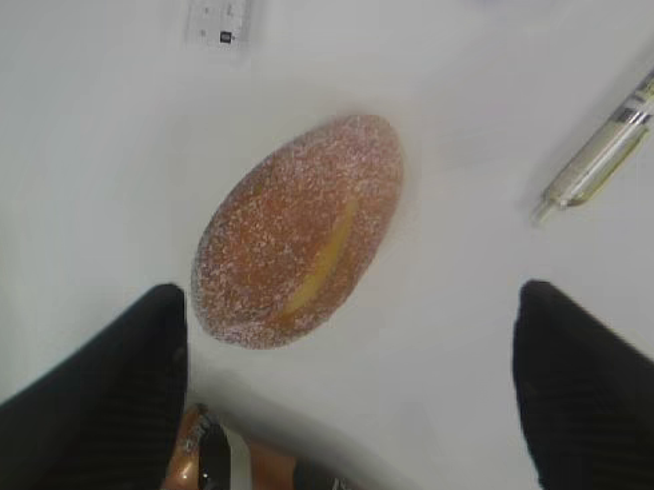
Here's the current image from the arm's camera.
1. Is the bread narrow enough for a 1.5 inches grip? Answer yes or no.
no
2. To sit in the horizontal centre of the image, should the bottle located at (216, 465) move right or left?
right
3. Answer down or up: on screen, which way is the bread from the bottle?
up
